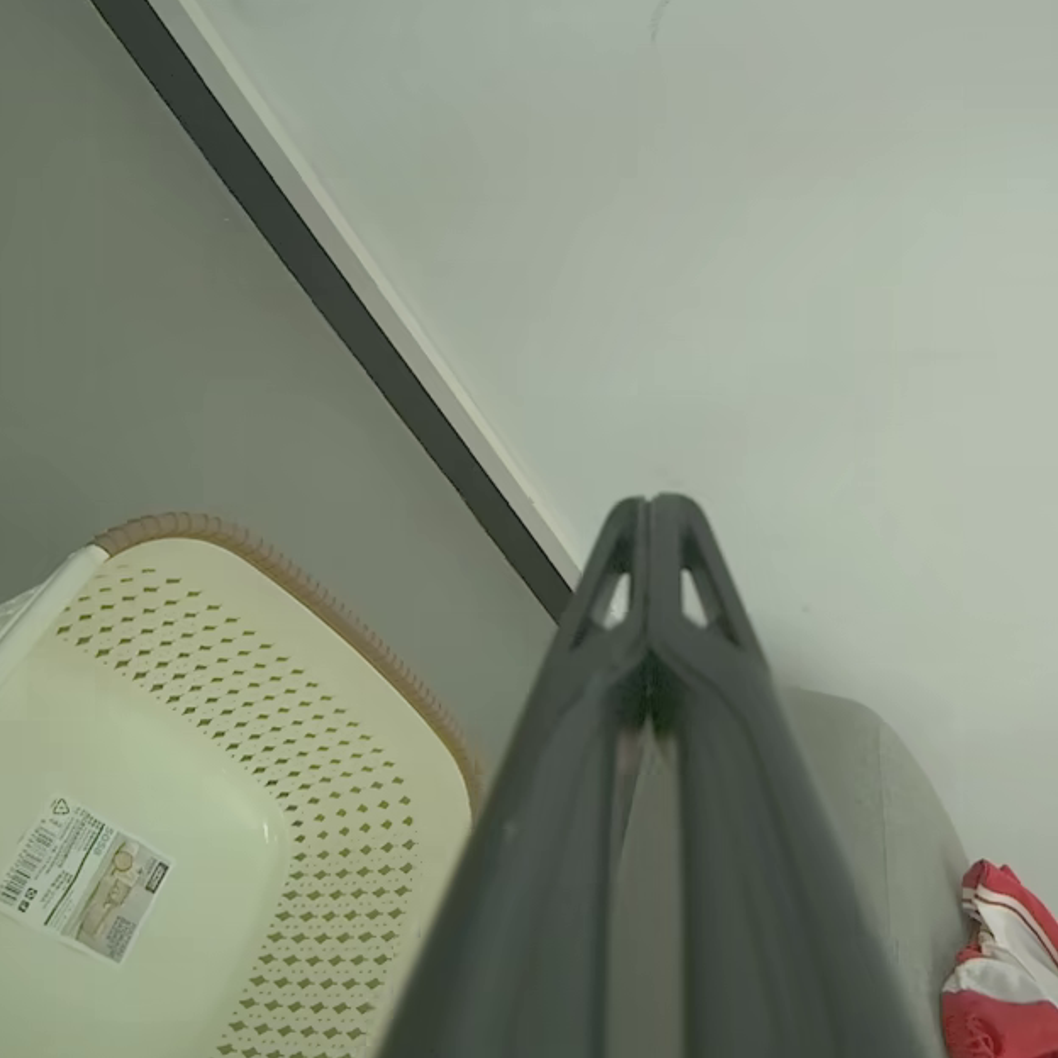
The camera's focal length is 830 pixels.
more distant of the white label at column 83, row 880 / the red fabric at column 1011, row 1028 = red fabric
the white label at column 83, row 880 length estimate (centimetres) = 7.6
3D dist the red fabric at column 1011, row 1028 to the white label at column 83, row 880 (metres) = 0.573
